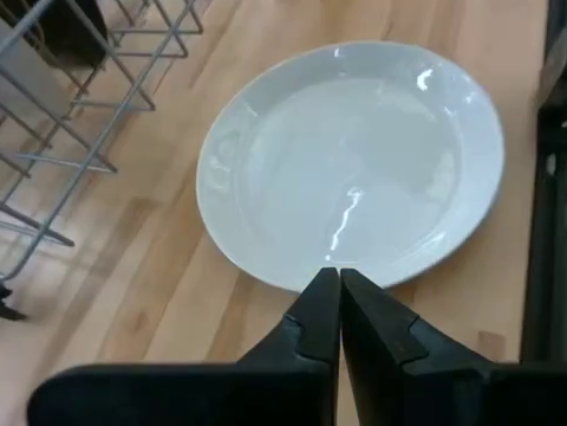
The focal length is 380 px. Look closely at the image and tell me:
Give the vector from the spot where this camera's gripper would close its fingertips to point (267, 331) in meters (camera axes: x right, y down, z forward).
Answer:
(-0.027, 0.060, 0.149)

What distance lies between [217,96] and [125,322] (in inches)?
8.89

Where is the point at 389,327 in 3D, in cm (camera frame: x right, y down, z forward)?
(1.9, 2.1, 6.9)

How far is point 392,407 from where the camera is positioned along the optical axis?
0.06 meters

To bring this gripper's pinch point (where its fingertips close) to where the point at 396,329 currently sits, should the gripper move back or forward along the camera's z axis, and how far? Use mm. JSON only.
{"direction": "back", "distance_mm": 41}

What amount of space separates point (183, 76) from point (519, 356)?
391mm

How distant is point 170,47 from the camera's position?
17.56 inches

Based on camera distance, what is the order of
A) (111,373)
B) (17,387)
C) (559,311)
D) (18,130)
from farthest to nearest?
1. (18,130)
2. (17,387)
3. (559,311)
4. (111,373)

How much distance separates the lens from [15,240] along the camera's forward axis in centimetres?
36.4

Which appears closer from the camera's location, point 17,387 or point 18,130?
point 17,387

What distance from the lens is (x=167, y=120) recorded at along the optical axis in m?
0.39

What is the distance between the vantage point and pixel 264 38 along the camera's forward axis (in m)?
0.41

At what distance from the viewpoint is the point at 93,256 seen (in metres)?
0.33

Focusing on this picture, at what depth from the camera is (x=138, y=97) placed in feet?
1.37

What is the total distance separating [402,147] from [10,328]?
345 millimetres

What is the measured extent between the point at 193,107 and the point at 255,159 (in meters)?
0.11

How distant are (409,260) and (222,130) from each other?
0.19m

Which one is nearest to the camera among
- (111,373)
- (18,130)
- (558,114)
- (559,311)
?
(111,373)

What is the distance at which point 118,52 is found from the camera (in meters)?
0.47

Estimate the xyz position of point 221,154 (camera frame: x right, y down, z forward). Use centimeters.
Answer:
(-5.1, -4.8, 32.0)

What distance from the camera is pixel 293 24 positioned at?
0.41 metres

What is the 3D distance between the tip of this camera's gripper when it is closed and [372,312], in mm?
34

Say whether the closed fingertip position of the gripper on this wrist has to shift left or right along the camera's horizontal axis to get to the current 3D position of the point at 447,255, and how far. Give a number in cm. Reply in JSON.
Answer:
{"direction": "right", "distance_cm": 8.3}

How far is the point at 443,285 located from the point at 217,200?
17.2 cm

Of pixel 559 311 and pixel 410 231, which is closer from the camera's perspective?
pixel 559 311

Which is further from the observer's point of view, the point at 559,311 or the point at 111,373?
the point at 559,311

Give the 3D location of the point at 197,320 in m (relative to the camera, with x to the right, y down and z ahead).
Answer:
(-0.061, 0.076, 0.276)
